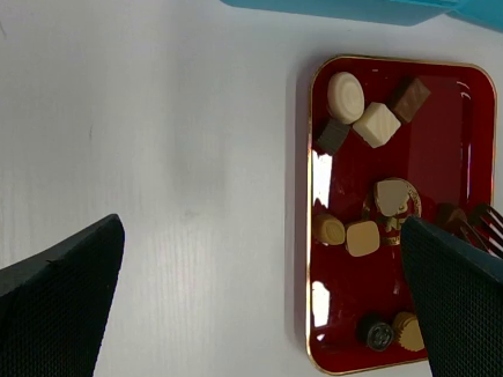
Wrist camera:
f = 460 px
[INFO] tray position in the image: column 446, row 150
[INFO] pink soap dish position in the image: no pink soap dish in this image
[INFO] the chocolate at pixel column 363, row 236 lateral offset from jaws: 7 cm to the right
